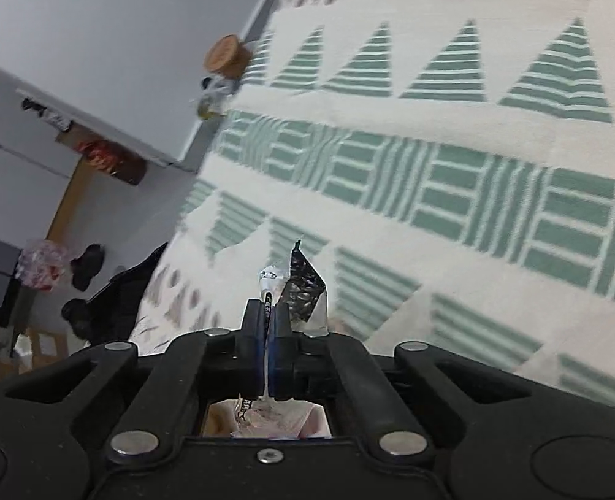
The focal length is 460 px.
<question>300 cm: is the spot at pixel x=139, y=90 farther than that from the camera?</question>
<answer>no</answer>
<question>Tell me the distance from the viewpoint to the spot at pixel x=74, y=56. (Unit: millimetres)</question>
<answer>1047 mm</answer>
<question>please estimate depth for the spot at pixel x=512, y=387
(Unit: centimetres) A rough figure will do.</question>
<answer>7 cm</answer>
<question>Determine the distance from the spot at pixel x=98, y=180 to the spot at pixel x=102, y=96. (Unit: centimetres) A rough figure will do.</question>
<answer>103 cm</answer>
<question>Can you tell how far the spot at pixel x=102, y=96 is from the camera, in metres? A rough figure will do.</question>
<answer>1.13 m</answer>
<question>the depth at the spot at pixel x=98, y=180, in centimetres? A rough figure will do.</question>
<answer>206 cm</answer>
